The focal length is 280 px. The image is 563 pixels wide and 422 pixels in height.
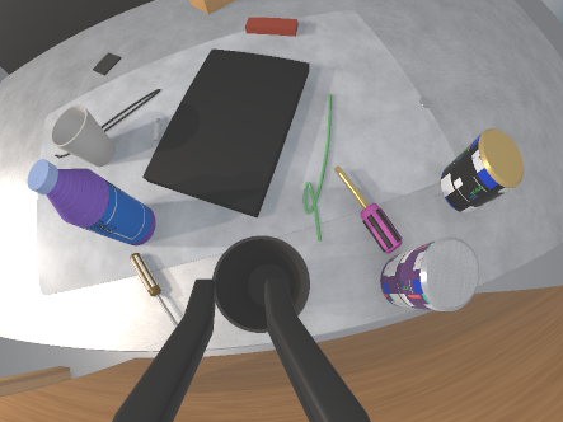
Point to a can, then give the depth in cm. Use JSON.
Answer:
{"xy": [432, 276], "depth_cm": 21.2}

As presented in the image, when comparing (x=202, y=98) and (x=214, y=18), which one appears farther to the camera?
(x=214, y=18)

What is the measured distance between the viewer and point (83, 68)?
46.4cm

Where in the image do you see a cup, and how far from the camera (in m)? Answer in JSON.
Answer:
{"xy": [250, 275], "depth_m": 0.334}

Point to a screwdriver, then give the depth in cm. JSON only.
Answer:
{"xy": [374, 219], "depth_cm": 32.4}

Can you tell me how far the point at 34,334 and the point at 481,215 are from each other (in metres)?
0.734

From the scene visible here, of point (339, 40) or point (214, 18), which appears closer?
point (339, 40)

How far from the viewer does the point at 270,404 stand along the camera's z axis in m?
0.528

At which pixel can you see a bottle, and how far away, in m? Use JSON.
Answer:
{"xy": [93, 202], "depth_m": 0.225}

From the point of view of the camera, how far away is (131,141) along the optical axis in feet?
1.298

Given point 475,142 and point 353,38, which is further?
point 353,38

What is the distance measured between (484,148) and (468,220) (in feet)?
0.424

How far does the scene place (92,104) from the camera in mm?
426

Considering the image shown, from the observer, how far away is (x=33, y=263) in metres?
0.345

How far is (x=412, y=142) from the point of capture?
1.240 feet

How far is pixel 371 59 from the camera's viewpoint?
42.4 cm

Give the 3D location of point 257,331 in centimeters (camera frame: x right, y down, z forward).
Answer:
(-1.8, 9.9, 21.8)

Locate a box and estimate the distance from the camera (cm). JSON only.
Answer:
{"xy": [230, 130], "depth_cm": 36.8}

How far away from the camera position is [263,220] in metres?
0.354

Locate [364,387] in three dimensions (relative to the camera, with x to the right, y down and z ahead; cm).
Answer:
(19.9, 39.5, 53.7)

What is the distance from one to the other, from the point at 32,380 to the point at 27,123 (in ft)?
4.107

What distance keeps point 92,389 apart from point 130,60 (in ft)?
2.986
